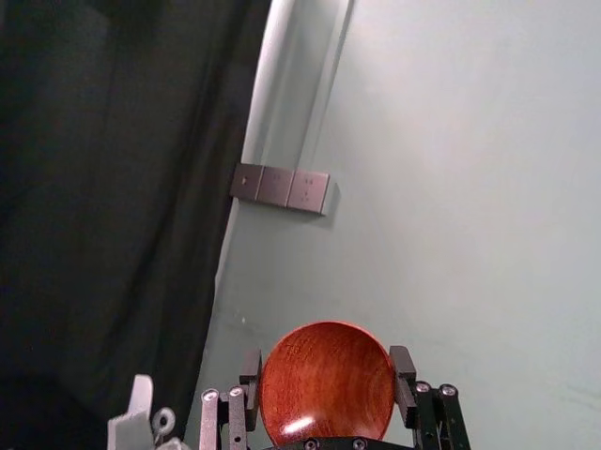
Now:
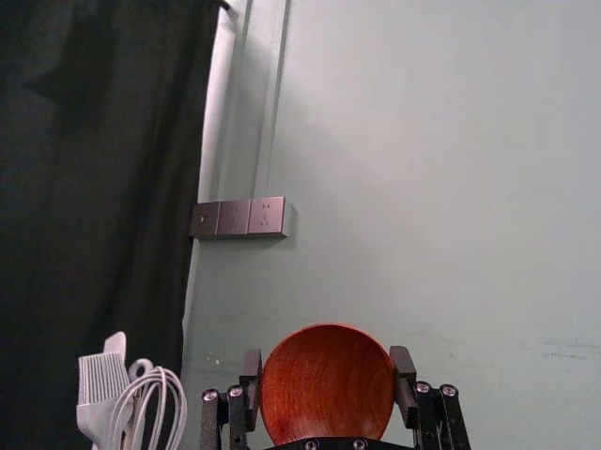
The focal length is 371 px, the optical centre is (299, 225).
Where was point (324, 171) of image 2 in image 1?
[375, 153]
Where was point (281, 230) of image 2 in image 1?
[320, 209]
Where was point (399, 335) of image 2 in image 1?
[418, 340]
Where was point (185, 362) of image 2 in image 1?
[214, 313]
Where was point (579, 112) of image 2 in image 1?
out of view
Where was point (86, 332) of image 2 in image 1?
[128, 279]
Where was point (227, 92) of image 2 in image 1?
[285, 39]
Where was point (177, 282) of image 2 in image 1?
[213, 240]
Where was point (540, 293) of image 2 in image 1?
[575, 336]
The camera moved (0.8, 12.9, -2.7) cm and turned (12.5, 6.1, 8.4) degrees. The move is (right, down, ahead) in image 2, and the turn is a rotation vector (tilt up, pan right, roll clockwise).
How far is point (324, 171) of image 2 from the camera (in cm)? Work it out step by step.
Match in image 1: (375, 153)
Lens distortion: small
With the camera's turn undone = (375, 153) rotated by (-12.5, -6.1, -8.4) degrees = (328, 228)
Disparity in y = 228 - 171 = 57 px
Pixels from centre = 228 - 225 = 3 px
Depth = (focal length · move down - pixels from centre · move ahead) / disparity = (371 · 12.9 - 3 · (-2.7)) / 57 = (4785.9 - (-8.1)) / 57 = 4794 / 57 = 84.1 cm
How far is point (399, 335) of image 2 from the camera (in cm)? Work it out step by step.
Match in image 1: (418, 340)
Lens distortion: small
With the camera's turn undone = (418, 340) rotated by (-12.5, -6.1, -8.4) degrees = (407, 413)
Disparity in y = 413 - 335 = 78 px
Pixels from centre = 413 - 225 = 188 px
Depth = (focal length · move down - pixels from centre · move ahead) / disparity = (371 · 12.9 - 188 · (-2.7)) / 78 = (4785.9 - (-507.6)) / 78 = 5293.5 / 78 = 67.9 cm
